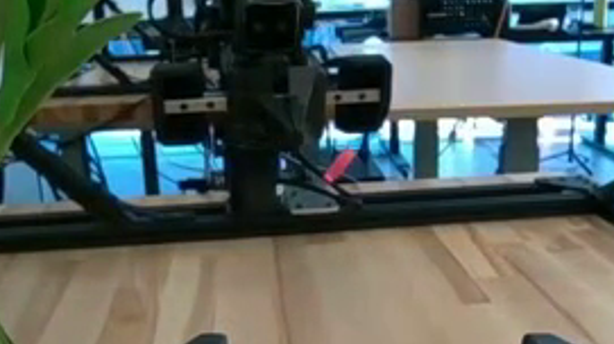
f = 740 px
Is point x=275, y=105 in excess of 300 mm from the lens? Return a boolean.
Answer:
true
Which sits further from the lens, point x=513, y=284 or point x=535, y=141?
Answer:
point x=535, y=141
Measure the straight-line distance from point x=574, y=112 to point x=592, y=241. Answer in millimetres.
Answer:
approximately 862 mm
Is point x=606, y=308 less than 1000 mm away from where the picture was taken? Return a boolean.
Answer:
true
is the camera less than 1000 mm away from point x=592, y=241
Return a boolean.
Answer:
true
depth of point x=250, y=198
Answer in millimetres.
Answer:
approximately 762 mm
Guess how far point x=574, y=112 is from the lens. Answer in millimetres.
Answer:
approximately 1501 mm
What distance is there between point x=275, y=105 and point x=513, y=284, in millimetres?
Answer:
approximately 251 mm
